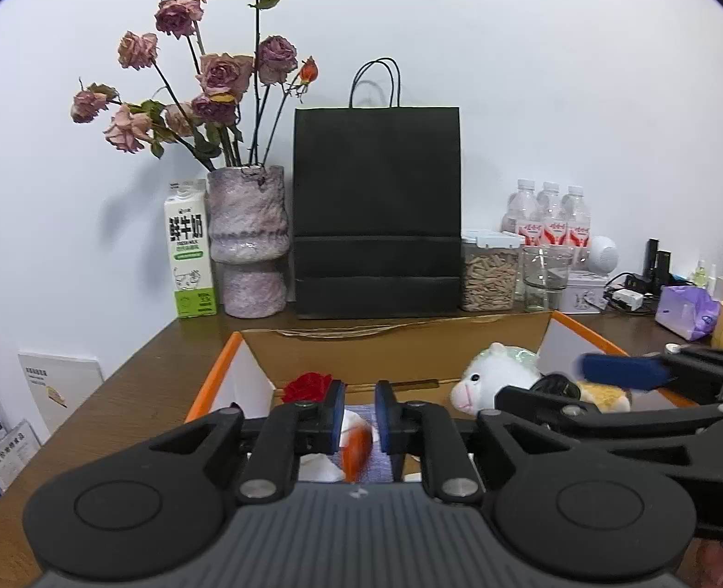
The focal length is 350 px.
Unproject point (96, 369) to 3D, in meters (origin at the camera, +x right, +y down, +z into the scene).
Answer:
(-0.691, 0.191, 0.687)

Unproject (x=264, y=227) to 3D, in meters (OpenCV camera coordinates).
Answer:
(-0.146, -0.100, 0.501)

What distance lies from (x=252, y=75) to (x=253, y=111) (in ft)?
0.346

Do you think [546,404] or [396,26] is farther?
[396,26]

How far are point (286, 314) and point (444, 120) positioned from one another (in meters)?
0.398

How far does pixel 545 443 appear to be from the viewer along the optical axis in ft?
0.240

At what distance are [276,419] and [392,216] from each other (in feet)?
1.473

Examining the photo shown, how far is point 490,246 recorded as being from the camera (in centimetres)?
51.4

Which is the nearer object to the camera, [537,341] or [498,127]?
[537,341]

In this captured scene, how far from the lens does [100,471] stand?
50 millimetres

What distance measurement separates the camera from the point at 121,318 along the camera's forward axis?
659mm

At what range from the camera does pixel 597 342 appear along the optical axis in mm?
265

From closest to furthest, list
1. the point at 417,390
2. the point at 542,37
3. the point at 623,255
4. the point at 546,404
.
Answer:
the point at 546,404 < the point at 417,390 < the point at 542,37 < the point at 623,255

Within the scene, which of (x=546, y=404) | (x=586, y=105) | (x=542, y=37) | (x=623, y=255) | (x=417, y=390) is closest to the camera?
(x=546, y=404)

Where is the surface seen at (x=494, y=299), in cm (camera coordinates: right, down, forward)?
(22.3, 0.8, 55.0)

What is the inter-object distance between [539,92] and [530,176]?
0.187 metres

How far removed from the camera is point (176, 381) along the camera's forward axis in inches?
13.65

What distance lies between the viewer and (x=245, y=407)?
247 millimetres

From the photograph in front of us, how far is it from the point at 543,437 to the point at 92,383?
1013 mm

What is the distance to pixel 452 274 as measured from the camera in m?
0.525

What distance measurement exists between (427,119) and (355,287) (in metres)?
0.281

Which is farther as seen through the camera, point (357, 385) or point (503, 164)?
point (503, 164)

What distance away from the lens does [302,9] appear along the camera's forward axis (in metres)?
0.490
